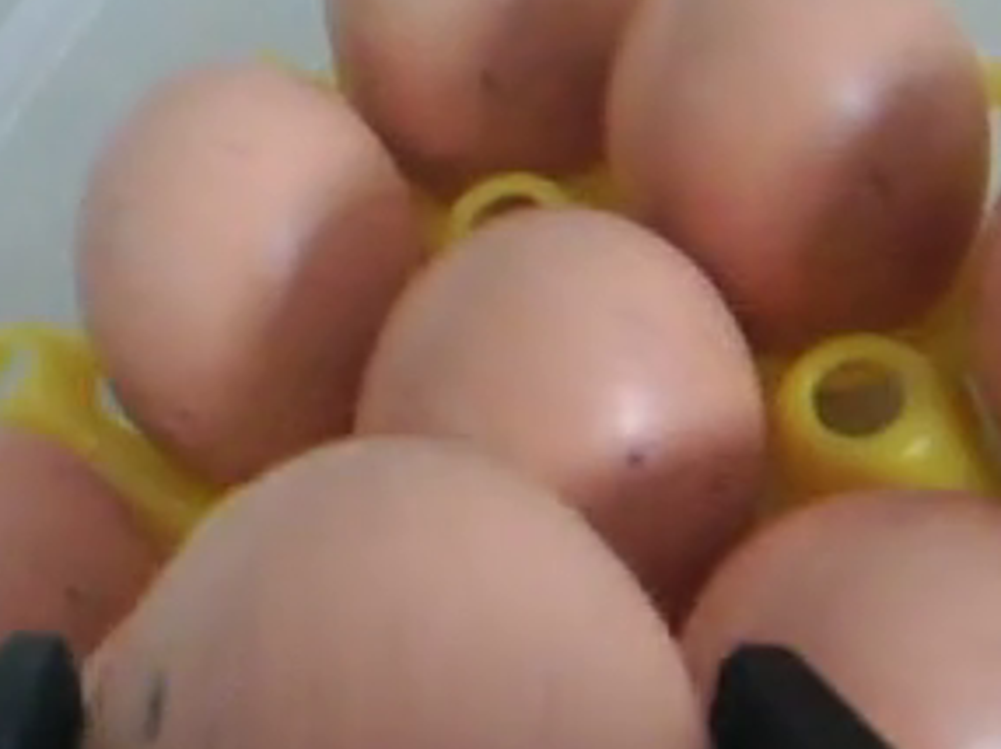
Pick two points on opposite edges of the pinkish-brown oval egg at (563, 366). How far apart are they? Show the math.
Real size ≈ 3.9 cm
Edges: (416, 279), (760, 482)
Size in pixels = √((760 - 416)² + (482 - 279)²) = 399 px
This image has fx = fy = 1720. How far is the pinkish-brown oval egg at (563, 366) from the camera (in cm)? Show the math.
Depth = focal length · real size / size in pixels = 1720 · 3.9 / 399 = 16.8 cm
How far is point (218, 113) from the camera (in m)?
0.191
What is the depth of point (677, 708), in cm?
10.0
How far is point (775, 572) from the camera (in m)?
0.148
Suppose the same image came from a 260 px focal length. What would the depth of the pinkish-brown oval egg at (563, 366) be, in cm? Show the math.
Depth = focal length · real size / size in pixels = 260 · 3.9 / 399 = 2.5 cm
